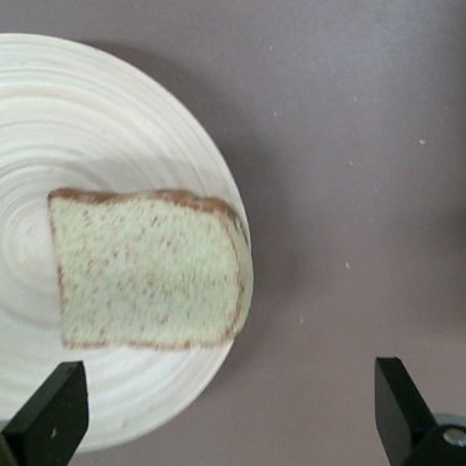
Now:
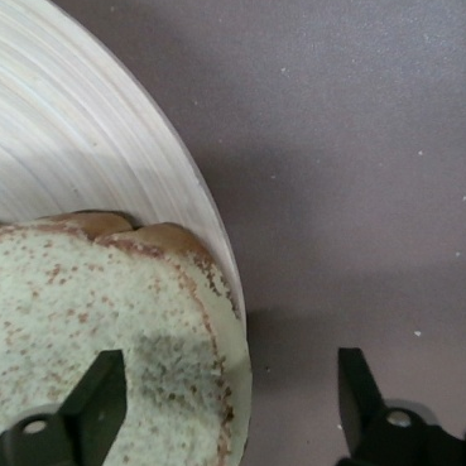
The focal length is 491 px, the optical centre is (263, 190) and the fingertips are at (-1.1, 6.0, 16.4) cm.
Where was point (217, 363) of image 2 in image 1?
[237, 264]
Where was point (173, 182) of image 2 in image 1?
[217, 175]
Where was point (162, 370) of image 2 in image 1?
[209, 269]
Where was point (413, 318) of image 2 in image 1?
[345, 257]
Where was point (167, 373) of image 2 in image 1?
[212, 270]
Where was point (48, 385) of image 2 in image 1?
[147, 279]
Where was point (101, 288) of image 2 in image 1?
[180, 228]
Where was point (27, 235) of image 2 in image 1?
[140, 200]
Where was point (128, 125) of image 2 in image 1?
[193, 145]
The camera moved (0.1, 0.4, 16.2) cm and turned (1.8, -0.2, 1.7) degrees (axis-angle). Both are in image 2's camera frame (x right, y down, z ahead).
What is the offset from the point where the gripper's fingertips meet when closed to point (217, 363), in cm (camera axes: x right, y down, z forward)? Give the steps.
Match in image 1: (237, 264)
Lens distortion: small
Without the rotation = (237, 264) rotated by (-1.8, 0.2, -1.7) degrees = (241, 281)
Shift in y = 281 - 363 = -82 px
Pixels from centre = 281 - 190 = 91 px
Depth = (focal length * move down - pixels from centre * move ahead) / shift = (491 * 0.4 - 91 * 16.2) / (-82) = (196.4 - 1474.2) / (-82) = -1277.8 / (-82) = 15.6 cm
Right of the camera = (x - centre x) * depth / focal length = (217 - 263) * 15.6 / 491 = -1.5 cm
Down from the camera = (y - centre y) * depth / focal length = (363 - 190) * 15.6 / 491 = 5.5 cm
From the fingertips = (right, down, depth) - fingertips = (-1.5, 5.5, 15.6) - (-1.1, 6.0, 16.4) = (-0.4, -0.5, -0.8) cm
Is that point where the fingertips would close? yes
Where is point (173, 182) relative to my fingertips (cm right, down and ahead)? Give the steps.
Match in image 1: (217, 175)
Lens distortion: small
Without the rotation = (217, 175) rotated by (-1.8, 0.2, -1.7) degrees = (219, 192)
Shift in x = 219 - 173 = 46 px
Pixels from centre = 219 - 263 = -44 px
Depth = (focal length * move right - pixels from centre * move ahead) / shift = (491 * 0.1 - (-44) * 16.2) / 46 = (49.1 - (-712.8)) / 46 = 761.9 / 46 = 16.6 cm
Right of the camera = (x - centre x) * depth / focal length = (173 - 263) * 16.6 / 491 = -3.0 cm
Down from the camera = (y - centre y) * depth / focal length = (182 - 190) * 16.6 / 491 = -0.3 cm
From the fingertips = (right, down, depth) - fingertips = (-3.0, -0.3, 16.6) - (-1.1, 6.0, 16.4) = (-1.9, -6.3, 0.2) cm
Is that point where the fingertips would close? no
